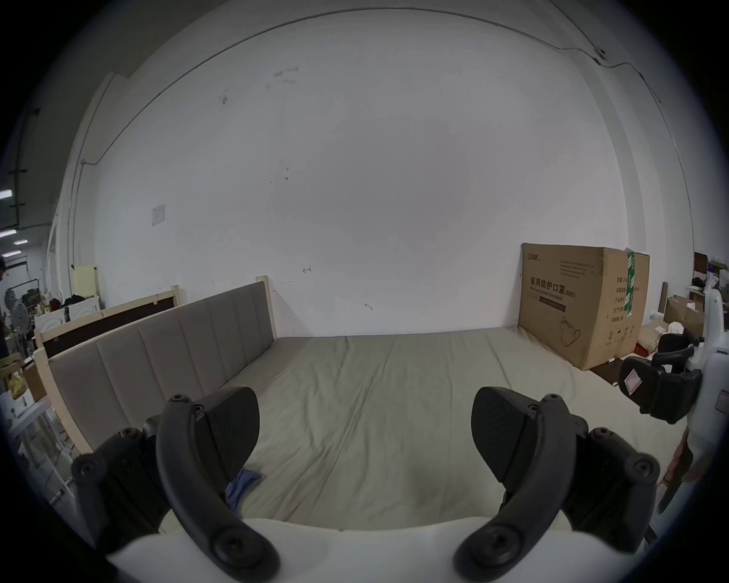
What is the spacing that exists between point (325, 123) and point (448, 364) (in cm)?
139.3

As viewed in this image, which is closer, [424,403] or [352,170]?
[424,403]

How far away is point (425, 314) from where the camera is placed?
1152 mm

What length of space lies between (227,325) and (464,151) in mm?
1465

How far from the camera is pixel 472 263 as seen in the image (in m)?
1.079

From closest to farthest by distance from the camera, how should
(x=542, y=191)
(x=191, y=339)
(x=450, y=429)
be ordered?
1. (x=450, y=429)
2. (x=191, y=339)
3. (x=542, y=191)

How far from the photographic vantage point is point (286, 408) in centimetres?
59.7

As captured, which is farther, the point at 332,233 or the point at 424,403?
the point at 332,233

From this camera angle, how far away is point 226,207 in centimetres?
112.7

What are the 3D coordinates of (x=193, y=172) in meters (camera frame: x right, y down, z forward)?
(-1.259, -0.881, 1.095)

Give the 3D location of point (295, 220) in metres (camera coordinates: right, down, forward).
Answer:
(-0.379, -0.399, 1.114)

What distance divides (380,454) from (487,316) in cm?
100.5

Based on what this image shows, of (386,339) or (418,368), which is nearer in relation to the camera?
(418,368)

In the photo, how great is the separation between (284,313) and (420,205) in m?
0.972

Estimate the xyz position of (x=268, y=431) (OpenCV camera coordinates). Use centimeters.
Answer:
(-27.2, 39.2, 48.9)

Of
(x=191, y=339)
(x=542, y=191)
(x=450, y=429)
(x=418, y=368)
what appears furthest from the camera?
(x=542, y=191)

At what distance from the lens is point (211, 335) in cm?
68.9

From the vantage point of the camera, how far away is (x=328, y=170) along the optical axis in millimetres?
1044

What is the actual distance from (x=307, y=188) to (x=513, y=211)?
1174mm

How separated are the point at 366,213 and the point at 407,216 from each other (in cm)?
21.4

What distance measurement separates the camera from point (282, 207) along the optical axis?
110.4 centimetres

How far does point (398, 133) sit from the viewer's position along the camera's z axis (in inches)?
37.92

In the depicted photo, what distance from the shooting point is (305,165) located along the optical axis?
1.046m
